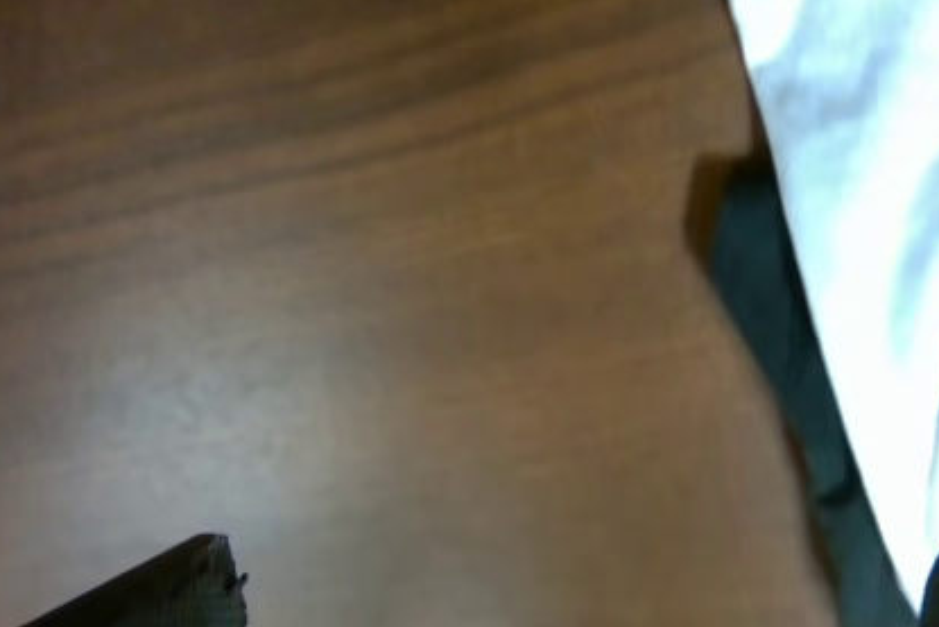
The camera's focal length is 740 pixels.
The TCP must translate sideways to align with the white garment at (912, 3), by 64 millimeters to the right.
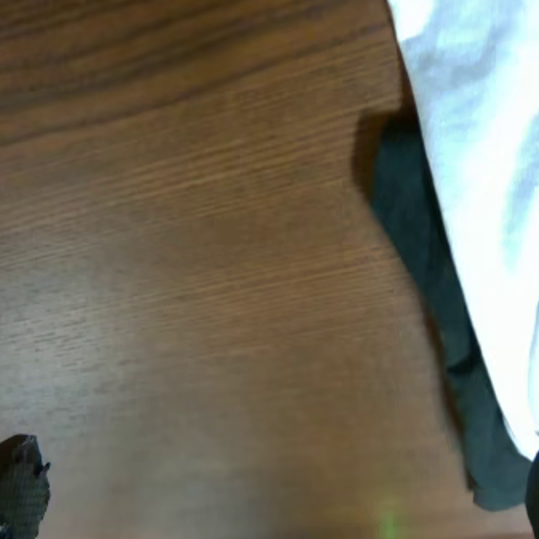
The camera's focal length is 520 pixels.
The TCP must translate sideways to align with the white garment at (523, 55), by 65 millimeters to the right.
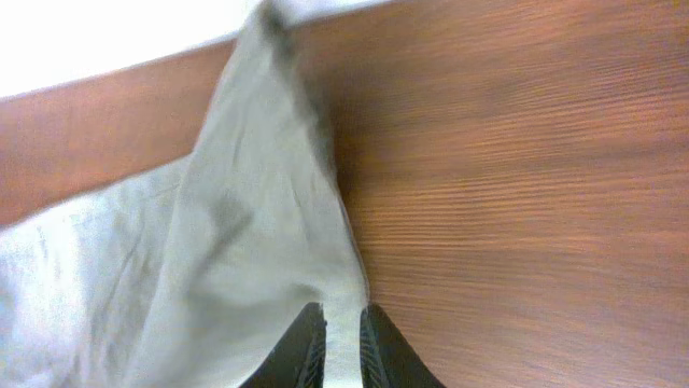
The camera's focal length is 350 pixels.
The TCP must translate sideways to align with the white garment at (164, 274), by 128 millimeters to the left.
